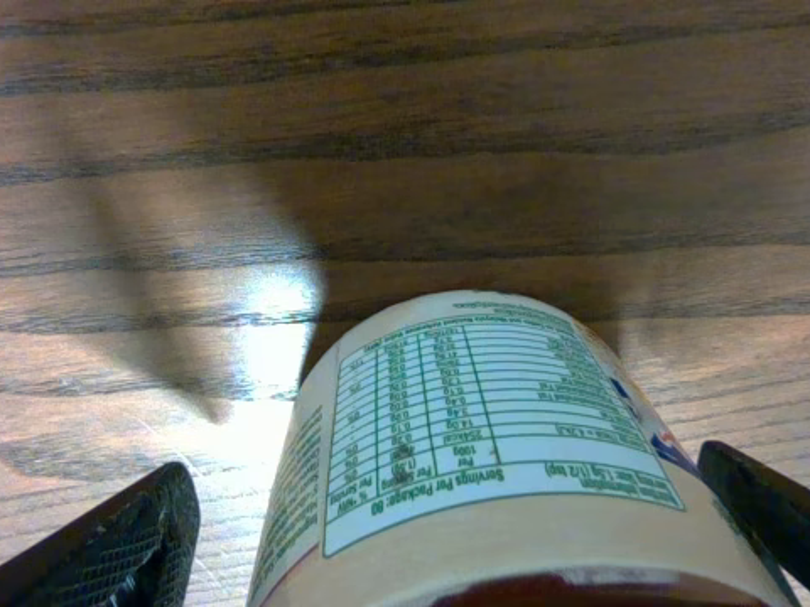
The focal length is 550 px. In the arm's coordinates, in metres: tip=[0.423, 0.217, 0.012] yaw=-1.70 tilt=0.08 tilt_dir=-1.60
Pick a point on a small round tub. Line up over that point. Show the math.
Small round tub: pixel (471, 420)
Going straight down, the gripper lands at: (424, 426)
Gap right in the image: about 0.004 m
Gap up in the image: about 0.029 m
Image right, in the arm's axes = (cos(yaw), sin(yaw)) = (cos(-1.70), sin(-1.70)) = (-0.129, -0.992)
Image up, in the arm's axes = (-sin(yaw), cos(yaw)) = (0.992, -0.129)
Move = gap right * image right + gap up * image up = 0.004 * (-0.129, -0.992) + 0.029 * (0.992, -0.129) = (0.028, -0.008) m
Goal = tip + move = (0.423, 0.217) + (0.028, -0.008) = (0.451, 0.209) m
Length of the move = sqrt(0.028^2 + (-0.008)^2) = 0.029 m
Lined up already (within 0.02 m)? 0.029 >= 0.02, so no
